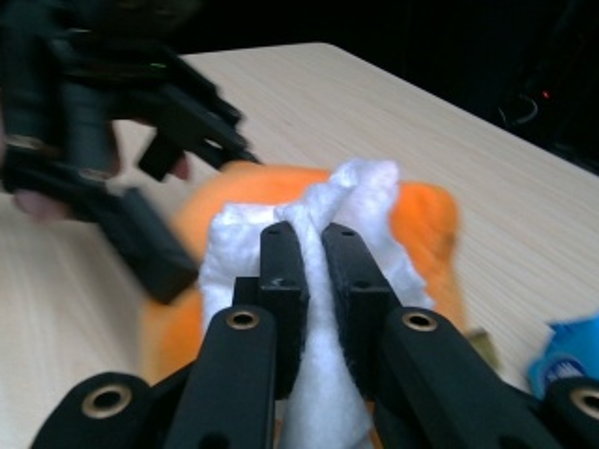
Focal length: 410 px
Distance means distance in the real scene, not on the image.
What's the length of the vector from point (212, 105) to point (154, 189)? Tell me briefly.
Just about 143 millimetres.
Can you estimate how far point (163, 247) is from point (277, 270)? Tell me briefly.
Estimated: 64 millimetres.
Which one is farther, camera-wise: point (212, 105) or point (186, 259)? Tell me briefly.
Point (212, 105).
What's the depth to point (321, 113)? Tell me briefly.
488 millimetres.
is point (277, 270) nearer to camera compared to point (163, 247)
Yes.
